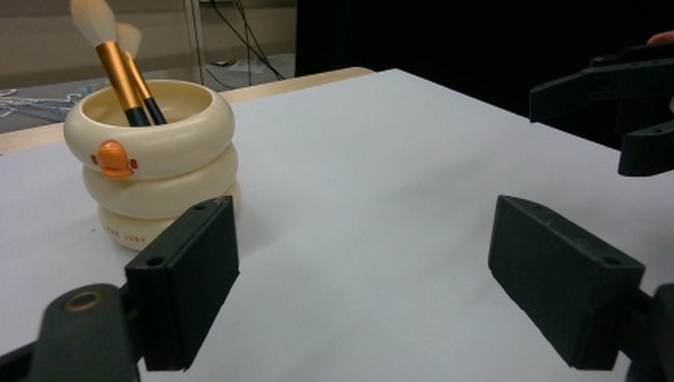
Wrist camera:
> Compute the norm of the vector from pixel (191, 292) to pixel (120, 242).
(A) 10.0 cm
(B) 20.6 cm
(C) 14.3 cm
(B)
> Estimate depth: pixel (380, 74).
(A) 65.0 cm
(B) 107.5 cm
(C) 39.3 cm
(A)
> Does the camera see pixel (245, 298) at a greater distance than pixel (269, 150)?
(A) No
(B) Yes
(A)
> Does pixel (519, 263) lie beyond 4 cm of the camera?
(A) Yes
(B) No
(A)
